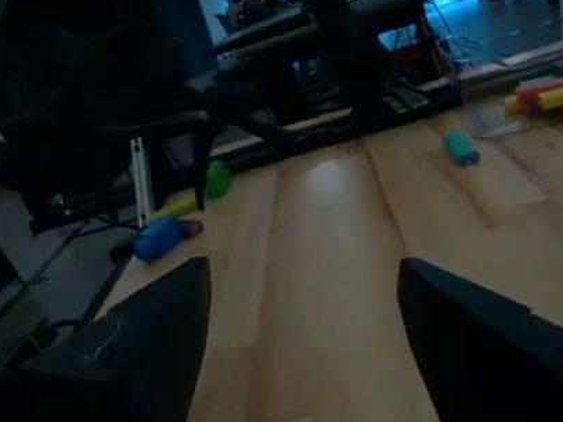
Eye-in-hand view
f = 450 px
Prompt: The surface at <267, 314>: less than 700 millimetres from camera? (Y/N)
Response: Y

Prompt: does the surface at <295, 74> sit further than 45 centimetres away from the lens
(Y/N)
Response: Y

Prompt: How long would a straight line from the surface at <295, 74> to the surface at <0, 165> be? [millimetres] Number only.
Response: 633

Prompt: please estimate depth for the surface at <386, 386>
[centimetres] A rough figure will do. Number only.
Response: 29

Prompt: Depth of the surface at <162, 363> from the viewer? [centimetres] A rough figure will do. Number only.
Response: 7

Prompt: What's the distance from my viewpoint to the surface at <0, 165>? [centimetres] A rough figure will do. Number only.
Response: 74

